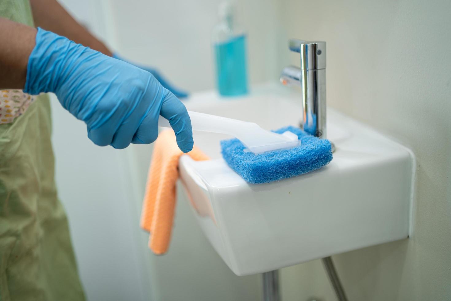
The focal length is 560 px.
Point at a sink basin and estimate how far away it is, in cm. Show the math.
Pixel: (300, 200)
Edge pixels: (181, 180), (412, 198)
Size in pixels = √((412 − 181)² + (198 − 180)²) = 232 px
True size ≈ 28.7 cm
Depth = focal length × true size / size in pixels = 560 × 28.7 / 232 = 69.3 cm
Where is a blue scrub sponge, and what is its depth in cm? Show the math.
Pixel: (278, 158)
Edge pixels: (227, 163), (331, 152)
Size in pixels = √((331 − 227)² + (163 − 152)²) = 105 px
True size ≈ 12.2 cm
Depth = focal length × true size / size in pixels = 560 × 12.2 / 105 = 65.1 cm
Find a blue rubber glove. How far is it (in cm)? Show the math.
Pixel: (105, 93)
Edge pixels: (30, 53), (191, 139)
Size in pixels = √((191 − 30)² + (139 − 53)²) = 183 px
True size ≈ 20.3 cm
Depth = focal length × true size / size in pixels = 560 × 20.3 / 183 = 62.1 cm
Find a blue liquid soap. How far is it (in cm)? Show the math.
Pixel: (231, 66)
Edge pixels: (231, 37), (232, 95)
Size in pixels = √((232 − 231)² + (95 − 37)²) = 58 px
True size ≈ 11.0 cm
Depth = focal length × true size / size in pixels = 560 × 11.0 / 58 = 106.2 cm
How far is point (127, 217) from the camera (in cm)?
137.8
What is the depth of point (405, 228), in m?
0.736
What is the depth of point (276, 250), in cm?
68.3
